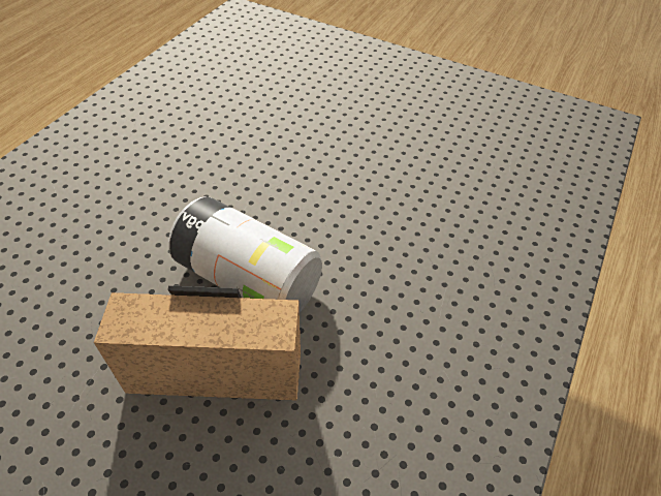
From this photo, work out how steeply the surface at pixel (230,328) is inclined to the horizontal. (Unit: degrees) 0°
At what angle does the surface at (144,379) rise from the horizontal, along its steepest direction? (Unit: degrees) 90°
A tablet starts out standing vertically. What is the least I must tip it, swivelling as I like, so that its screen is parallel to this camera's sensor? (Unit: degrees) 50°
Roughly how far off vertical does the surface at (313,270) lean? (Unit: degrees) 0°
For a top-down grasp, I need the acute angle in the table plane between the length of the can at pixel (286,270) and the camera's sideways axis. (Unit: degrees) 32°
